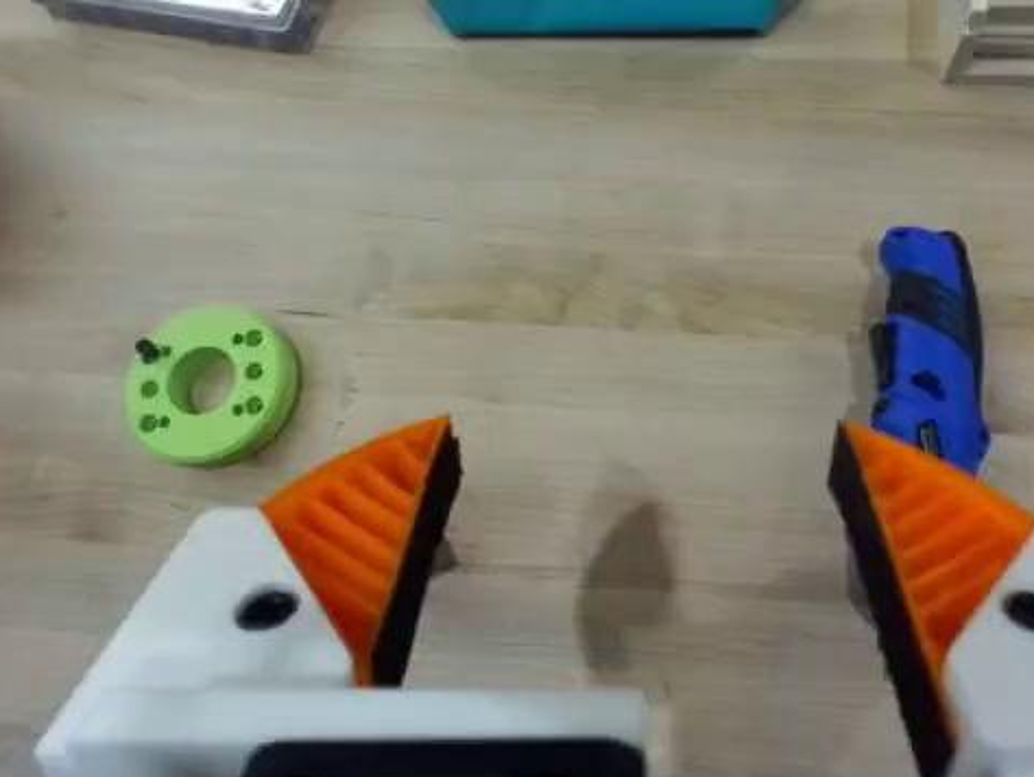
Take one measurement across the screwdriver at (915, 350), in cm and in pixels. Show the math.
True size ≈ 5.3 cm
Edge pixels: (871, 350), (982, 350)
Apparent size = 982 - 871 = 111 px
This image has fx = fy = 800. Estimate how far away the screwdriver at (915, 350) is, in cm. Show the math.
Distance from the camera = focal length × true size / apparent size = 800 × 5.3 / 111 = 38.2 cm
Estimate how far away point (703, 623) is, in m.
0.40
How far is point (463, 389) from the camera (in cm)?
44.0
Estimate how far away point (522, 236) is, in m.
0.47
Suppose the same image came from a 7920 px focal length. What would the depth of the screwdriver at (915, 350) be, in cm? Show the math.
Distance from the camera = focal length × true size / apparent size = 7920 × 5.3 / 111 = 378.2 cm
